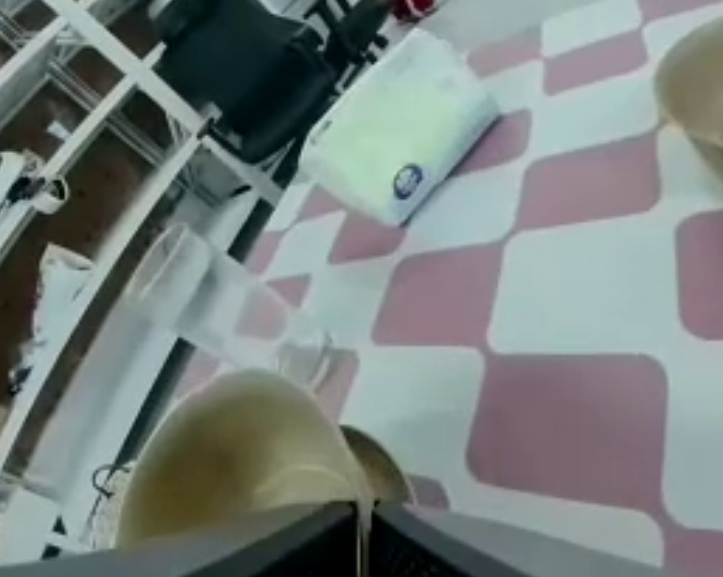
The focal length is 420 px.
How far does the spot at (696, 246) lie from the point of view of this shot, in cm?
around 16.6 cm

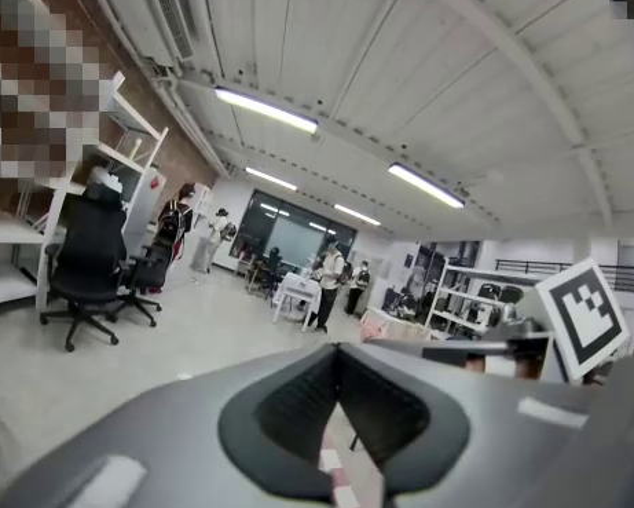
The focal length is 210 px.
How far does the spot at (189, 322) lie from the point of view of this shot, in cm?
around 215.5 cm

